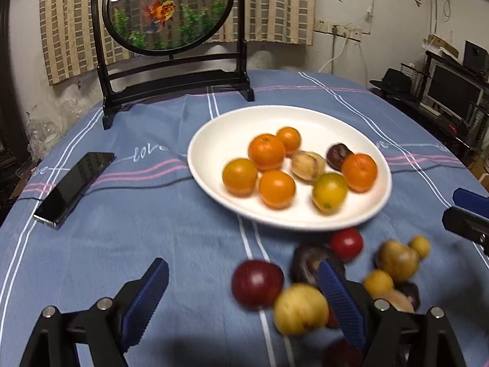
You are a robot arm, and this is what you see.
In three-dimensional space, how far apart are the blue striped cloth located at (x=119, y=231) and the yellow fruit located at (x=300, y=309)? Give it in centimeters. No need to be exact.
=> 19 cm
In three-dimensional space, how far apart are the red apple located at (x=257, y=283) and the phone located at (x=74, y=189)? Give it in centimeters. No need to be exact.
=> 28 cm
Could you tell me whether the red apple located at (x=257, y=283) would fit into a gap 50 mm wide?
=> yep
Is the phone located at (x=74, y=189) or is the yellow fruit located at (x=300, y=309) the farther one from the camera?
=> the phone
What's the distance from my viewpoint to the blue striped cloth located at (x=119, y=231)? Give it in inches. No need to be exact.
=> 8 in
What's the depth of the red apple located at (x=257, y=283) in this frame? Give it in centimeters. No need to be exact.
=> 14 cm
